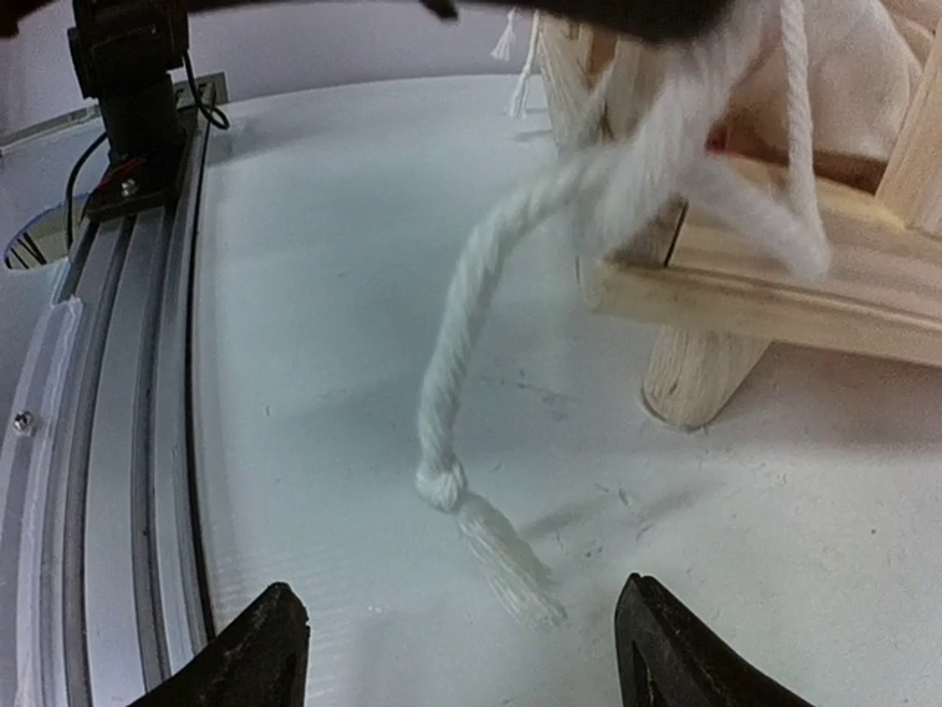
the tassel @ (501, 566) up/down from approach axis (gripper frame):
4.3 centimeters down
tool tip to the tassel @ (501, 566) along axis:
4.8 centimeters
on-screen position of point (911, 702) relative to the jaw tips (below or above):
below
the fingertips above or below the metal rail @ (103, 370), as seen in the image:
below
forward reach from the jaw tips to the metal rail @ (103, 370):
10.8 centimeters
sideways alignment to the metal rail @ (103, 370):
16.3 centimeters to the left
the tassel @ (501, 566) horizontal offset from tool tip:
1.3 centimeters to the right
